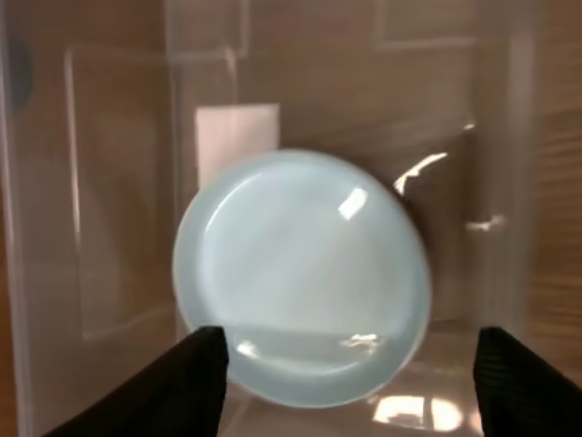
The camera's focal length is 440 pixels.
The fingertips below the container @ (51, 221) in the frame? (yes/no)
yes

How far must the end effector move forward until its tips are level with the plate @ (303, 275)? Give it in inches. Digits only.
7.8

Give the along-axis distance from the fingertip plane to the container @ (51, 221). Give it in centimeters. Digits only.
29.2

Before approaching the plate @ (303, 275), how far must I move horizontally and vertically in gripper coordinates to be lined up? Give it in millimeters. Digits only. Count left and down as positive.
31, 121

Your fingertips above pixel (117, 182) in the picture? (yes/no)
no

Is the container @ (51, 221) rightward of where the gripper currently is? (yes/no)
no

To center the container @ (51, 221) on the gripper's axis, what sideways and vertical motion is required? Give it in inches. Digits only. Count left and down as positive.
11.1, 5.0

